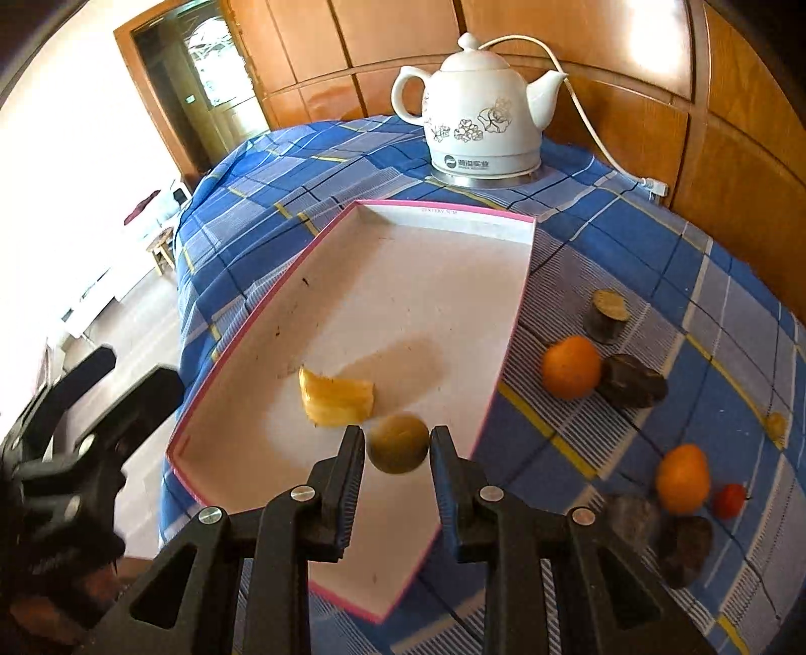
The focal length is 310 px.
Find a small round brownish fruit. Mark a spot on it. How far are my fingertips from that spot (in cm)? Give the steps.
Where the fingertips would meet: pixel (399, 437), depth ~ 12.9 cm
Small round brownish fruit: pixel (398, 444), depth ~ 11.1 cm
Ahead = object depth - fingertip depth = 11.1 - 12.9 = -1.8 cm
Right of the fingertips ~ 0.0 cm
Down from the fingertips ~ -0.2 cm
Distance = sqrt(ahead**2 + right**2 + down**2) = sqrt((-1.8)**2 + 0.0**2 + (-0.2)**2) = 1.8 cm
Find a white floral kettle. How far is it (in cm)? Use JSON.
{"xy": [479, 116], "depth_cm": 25.2}
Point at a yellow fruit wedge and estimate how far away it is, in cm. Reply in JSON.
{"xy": [335, 398], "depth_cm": 17.4}
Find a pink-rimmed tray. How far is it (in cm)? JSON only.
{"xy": [453, 311], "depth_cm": 22.5}
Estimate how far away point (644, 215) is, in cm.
25.4
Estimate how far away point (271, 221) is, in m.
0.373
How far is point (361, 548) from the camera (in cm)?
14.7
